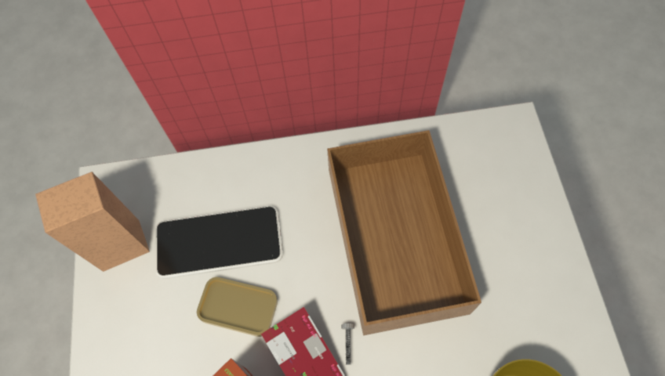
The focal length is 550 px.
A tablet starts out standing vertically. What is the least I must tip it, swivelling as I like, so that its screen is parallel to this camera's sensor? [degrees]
about 66 deg
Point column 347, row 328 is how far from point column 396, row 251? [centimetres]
about 10.6cm
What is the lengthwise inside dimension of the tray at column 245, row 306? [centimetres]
about 7.7cm
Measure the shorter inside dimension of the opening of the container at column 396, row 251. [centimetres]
about 11.5cm
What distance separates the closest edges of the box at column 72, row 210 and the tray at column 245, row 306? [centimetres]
about 8.4cm
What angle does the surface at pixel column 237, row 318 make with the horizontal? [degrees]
about 0 deg
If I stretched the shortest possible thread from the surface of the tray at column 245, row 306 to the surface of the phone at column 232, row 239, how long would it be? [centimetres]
about 0.9cm
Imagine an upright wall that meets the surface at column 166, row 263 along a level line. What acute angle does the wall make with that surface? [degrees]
about 90 deg
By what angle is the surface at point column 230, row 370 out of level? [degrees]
about 0 deg
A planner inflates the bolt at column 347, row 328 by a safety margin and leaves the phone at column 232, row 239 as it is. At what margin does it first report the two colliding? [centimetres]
about 10.3cm
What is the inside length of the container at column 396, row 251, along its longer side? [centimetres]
about 20.0cm
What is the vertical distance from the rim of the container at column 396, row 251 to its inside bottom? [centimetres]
about 5.6cm
